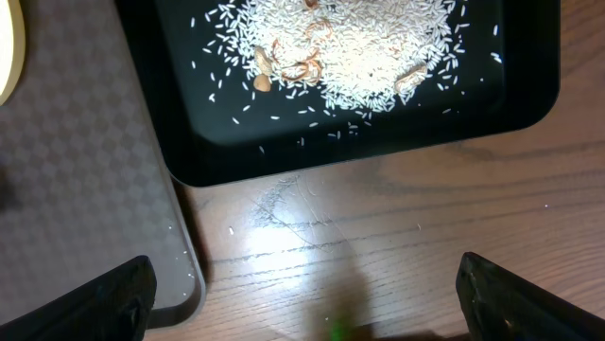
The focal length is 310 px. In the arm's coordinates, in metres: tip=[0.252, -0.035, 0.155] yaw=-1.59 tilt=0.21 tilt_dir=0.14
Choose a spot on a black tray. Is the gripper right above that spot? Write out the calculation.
Black tray: at (213, 155)
Spot straight below the gripper: (307, 175)
Error right in the image: about -0.080 m
Error up in the image: about 0.008 m
Image right, in the arm's axes = (cos(yaw), sin(yaw)) = (cos(-1.59), sin(-1.59)) = (-0.019, -1.000)
Image up, in the arm's axes = (-sin(yaw), cos(yaw)) = (1.000, -0.019)
Move = error right * image right + error up * image up = -0.080 * (-0.019, -1.000) + 0.008 * (1.000, -0.019) = (0.010, 0.080) m
Goal = tip + move = (0.252, -0.035) + (0.010, 0.080) = (0.262, 0.045) m
Distance to move = sqrt(0.010^2 + 0.080^2) = 0.081 m
Lined up (within 0.02 m)? 0.081 >= 0.02, so no
